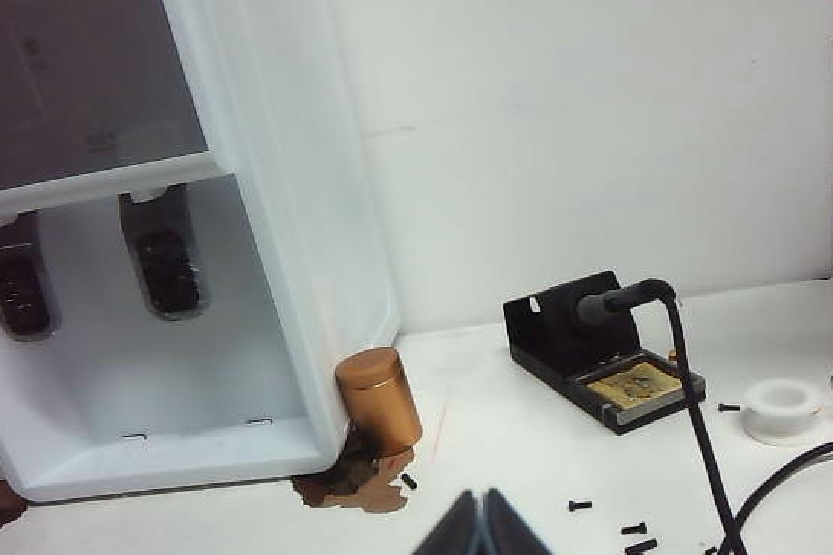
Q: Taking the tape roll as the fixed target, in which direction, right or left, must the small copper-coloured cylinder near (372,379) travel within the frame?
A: right
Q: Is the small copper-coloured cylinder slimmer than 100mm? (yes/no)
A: yes
